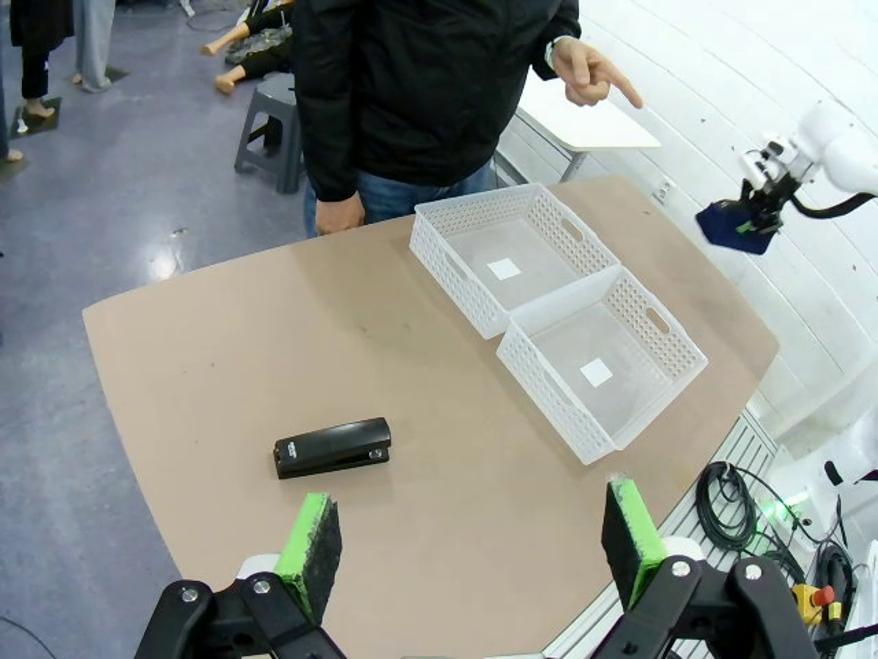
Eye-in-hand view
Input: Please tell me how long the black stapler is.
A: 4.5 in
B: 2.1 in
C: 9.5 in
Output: A
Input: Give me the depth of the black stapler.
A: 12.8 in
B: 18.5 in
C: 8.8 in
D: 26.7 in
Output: B
